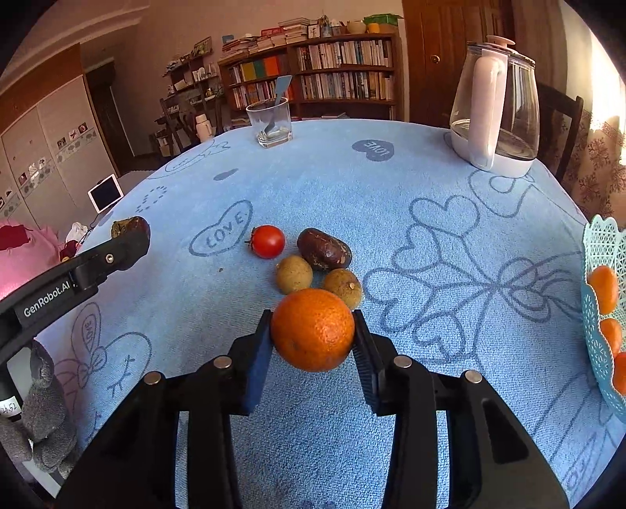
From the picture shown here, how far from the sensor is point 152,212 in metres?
0.28

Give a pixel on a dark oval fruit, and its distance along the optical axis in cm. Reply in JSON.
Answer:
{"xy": [324, 249], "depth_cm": 15.8}

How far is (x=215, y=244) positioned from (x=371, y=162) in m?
0.21

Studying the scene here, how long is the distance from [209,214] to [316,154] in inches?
6.72

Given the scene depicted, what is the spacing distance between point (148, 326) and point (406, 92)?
1.95 meters

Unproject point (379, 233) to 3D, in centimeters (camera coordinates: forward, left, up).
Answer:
(19.8, -5.8, 2.0)

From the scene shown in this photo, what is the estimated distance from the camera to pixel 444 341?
0.414 ft

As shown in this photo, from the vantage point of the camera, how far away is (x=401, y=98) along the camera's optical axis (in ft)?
4.50

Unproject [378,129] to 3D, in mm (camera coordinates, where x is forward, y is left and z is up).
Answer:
(370, -120, 223)

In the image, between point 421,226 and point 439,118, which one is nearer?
point 421,226

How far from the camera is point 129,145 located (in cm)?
356.0

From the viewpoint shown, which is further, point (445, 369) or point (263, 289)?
point (263, 289)

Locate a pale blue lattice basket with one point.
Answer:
[598, 305]

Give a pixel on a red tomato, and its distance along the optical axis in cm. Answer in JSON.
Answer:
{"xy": [268, 241], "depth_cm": 18.6}

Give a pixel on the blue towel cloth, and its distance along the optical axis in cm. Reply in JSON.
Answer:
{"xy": [352, 188], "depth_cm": 24.7}

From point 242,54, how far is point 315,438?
2399 mm

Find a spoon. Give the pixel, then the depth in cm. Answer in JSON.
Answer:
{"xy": [283, 85], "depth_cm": 28.6}

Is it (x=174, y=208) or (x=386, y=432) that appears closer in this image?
(x=386, y=432)

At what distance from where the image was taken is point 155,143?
2.91 m

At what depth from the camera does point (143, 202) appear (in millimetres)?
305

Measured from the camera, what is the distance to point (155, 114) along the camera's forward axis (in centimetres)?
266.1

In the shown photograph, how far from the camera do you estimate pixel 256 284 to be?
181 millimetres

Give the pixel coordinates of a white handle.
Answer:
(495, 105)
